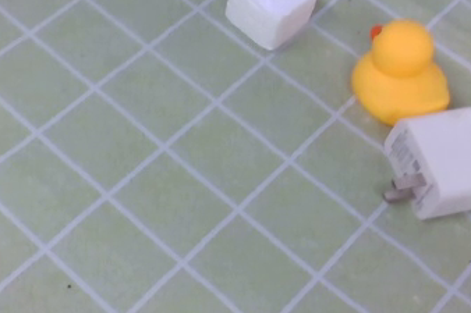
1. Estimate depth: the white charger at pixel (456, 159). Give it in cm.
Approximately 40.1 cm.
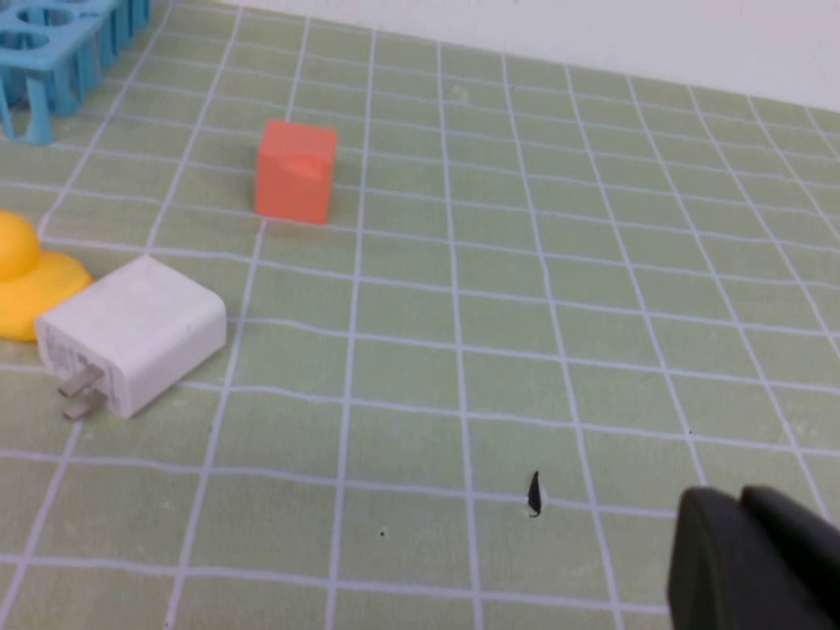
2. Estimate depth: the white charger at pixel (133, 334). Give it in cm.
Approximately 29.4 cm.
